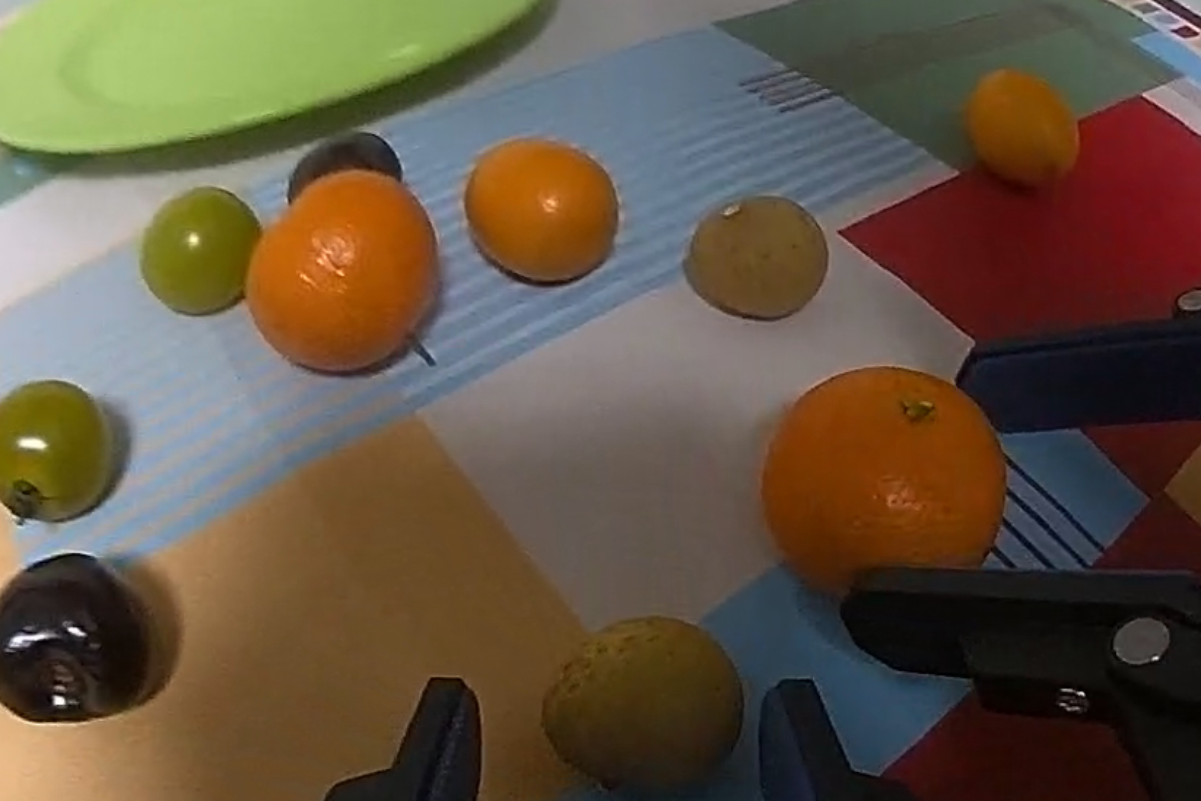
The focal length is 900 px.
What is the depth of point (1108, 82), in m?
0.285
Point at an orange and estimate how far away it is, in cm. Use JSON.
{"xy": [885, 463], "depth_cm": 13.0}
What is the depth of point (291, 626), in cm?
14.4
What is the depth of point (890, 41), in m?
0.285
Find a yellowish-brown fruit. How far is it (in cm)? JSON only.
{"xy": [641, 706], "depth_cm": 11.5}
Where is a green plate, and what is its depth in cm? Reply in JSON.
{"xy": [276, 8], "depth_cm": 28.1}
